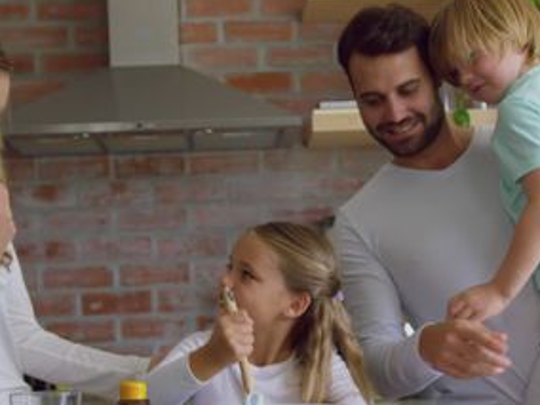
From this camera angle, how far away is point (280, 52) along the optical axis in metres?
4.01

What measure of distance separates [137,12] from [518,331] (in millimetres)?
2190

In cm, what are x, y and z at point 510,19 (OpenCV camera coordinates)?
(41, -31, 215)

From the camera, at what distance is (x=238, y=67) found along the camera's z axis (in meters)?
4.01

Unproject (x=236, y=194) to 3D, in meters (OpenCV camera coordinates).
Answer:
(-0.10, -0.02, 3.98)

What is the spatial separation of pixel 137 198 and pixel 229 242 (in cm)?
32

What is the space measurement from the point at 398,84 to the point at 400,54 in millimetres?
51

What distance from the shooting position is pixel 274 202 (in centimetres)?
397

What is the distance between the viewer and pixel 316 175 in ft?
13.0

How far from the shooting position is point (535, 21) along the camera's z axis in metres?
2.22

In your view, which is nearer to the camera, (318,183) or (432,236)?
(432,236)

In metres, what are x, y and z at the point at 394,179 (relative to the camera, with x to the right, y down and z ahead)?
(0.21, -0.04, 2.09)

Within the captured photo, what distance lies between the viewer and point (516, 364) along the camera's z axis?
1963 mm

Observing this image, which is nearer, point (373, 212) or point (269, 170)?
point (373, 212)

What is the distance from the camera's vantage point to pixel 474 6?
212 cm

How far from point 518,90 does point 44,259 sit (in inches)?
85.6

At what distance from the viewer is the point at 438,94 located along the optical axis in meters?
2.08

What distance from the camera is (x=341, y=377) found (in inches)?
81.9

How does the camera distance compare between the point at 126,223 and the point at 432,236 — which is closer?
the point at 432,236

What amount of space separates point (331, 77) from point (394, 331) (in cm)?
205

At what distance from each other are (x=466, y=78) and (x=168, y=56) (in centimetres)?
186
